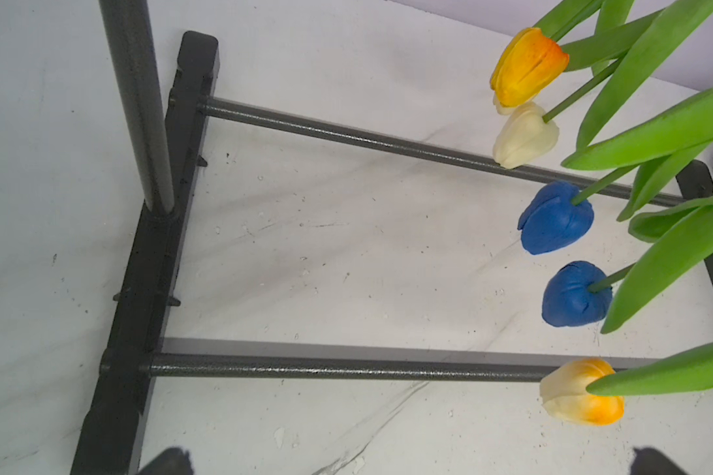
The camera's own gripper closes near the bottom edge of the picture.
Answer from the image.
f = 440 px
Prompt: Based on this wrist cam shot, is the orange tulip at pixel (532, 62) left of where the TCP is now? Yes or no?
Response: No

Prompt: Estimate the distance between the camera and the orange tulip at pixel (532, 62). (Unit: m) Roughly is fine.
Response: 0.24 meters

Prompt: Tell me whether the hand should shift up or down, as the wrist camera sees it, to point at the orange tulip at pixel (532, 62).
Response: Up

Prompt: What is the distance that the fingertips are from the blue tulip at pixel (563, 223)? (Unit: m) Roughly is fine.
Response: 0.19 meters

